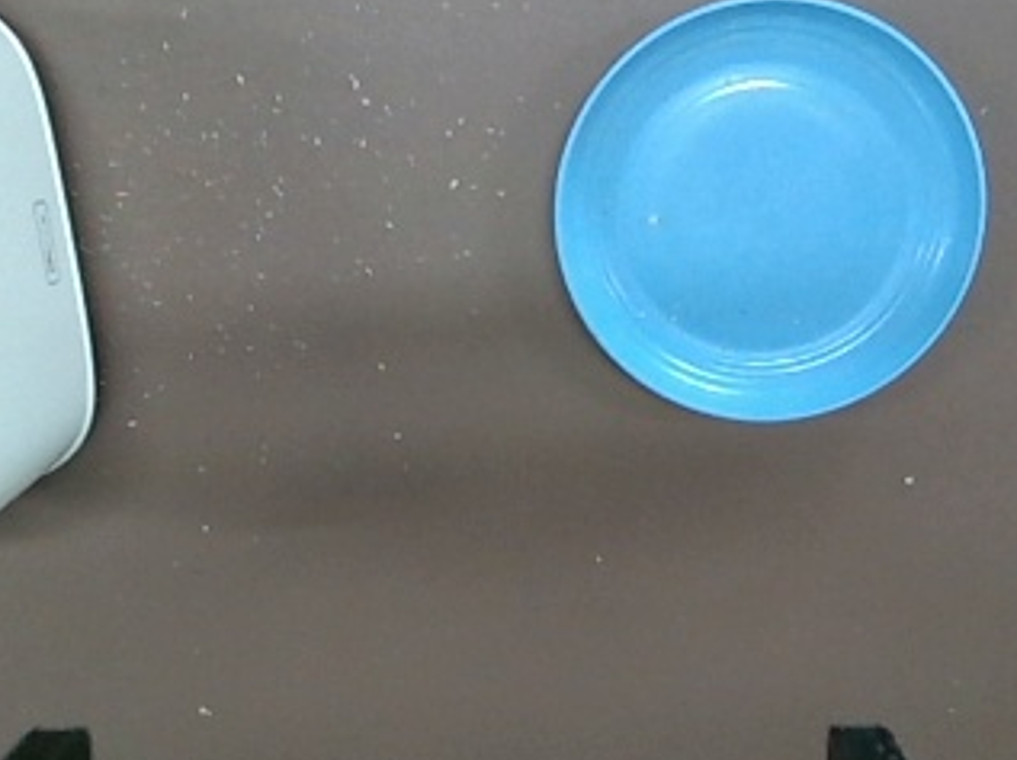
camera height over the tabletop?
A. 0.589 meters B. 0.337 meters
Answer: A
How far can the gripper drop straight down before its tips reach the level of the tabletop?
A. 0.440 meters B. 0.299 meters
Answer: A
